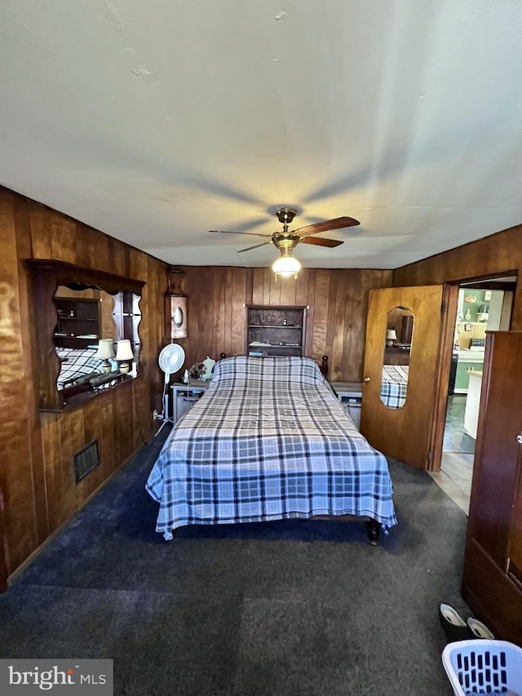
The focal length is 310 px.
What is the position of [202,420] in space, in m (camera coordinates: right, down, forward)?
(-0.49, 0.61, 2.58)

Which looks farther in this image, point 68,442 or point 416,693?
point 68,442

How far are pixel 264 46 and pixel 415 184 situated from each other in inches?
42.8

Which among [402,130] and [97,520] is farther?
[97,520]

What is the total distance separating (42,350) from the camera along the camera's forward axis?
198cm

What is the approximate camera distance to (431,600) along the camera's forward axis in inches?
69.6

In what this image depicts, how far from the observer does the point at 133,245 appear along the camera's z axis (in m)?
3.13

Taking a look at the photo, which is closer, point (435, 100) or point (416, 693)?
point (435, 100)

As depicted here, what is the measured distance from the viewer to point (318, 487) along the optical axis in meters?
2.17

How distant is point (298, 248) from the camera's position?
10.0 ft

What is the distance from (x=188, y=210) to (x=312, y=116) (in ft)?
3.83

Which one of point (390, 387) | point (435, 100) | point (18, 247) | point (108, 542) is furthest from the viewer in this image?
point (390, 387)

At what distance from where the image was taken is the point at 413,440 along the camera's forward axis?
129 inches

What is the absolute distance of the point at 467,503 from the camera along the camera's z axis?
2.66 metres

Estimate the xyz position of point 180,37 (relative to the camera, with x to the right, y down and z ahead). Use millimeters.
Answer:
(-198, -765, 764)

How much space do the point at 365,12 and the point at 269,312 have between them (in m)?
3.78

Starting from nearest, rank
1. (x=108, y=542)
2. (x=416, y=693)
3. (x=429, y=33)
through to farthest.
(x=429, y=33)
(x=416, y=693)
(x=108, y=542)

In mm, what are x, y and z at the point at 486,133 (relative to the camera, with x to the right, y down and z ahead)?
(801, -762, 1100)

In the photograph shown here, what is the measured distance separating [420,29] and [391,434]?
11.3 feet

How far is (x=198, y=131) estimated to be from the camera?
3.72ft

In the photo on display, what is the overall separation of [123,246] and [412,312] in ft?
9.95

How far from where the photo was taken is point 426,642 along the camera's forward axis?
1.54 m

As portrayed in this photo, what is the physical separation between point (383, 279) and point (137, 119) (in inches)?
148
